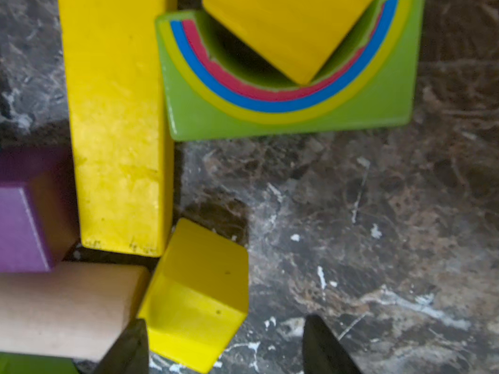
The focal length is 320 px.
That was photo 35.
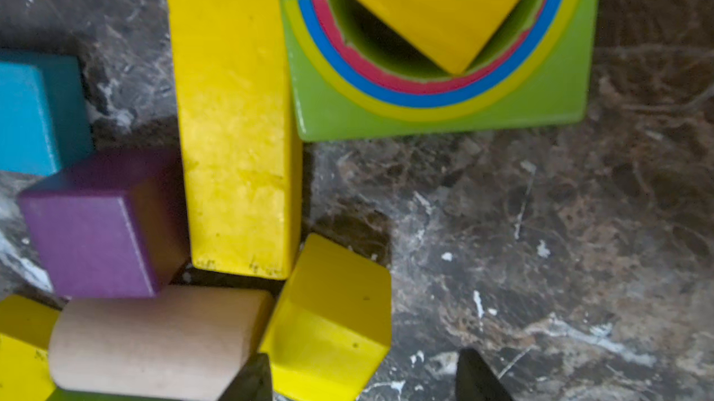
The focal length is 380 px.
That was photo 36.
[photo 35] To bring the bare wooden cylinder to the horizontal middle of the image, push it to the right.
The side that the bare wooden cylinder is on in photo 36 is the left.
